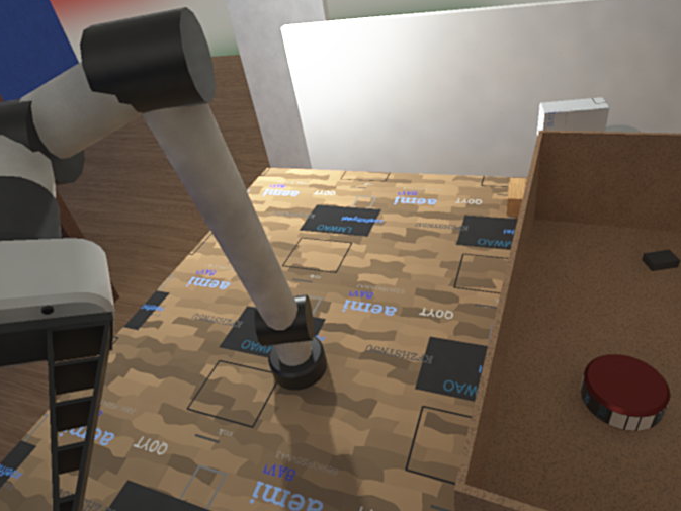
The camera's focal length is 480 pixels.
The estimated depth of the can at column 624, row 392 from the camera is 546 millimetres.
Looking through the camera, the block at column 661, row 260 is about 722 millimetres away.
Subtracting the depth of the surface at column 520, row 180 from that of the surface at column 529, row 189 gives -260 millimetres.
